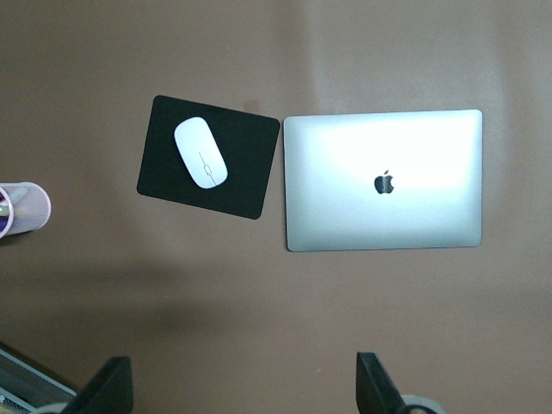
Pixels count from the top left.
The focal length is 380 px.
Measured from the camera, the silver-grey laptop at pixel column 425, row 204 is 23.4 in away.
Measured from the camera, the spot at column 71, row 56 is 24.0 in away.
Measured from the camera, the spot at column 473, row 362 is 24.0 in away.
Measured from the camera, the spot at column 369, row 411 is 5.1 in away.
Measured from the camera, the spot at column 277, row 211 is 24.0 in away.
